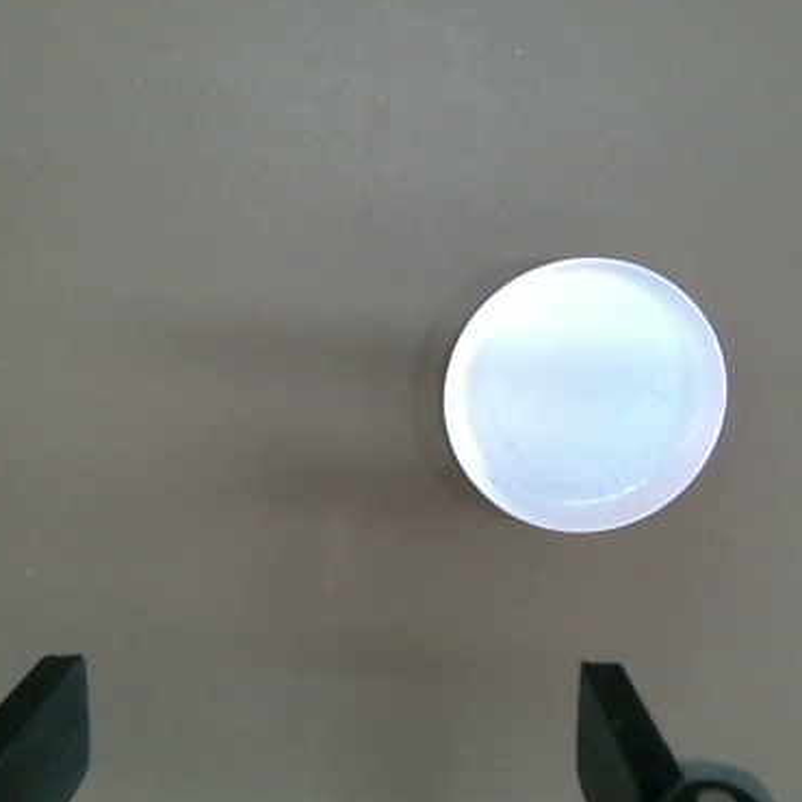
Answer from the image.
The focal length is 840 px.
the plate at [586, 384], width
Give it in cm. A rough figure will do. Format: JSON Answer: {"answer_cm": 18}
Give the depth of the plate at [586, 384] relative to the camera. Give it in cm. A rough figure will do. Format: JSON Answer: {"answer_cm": 56}
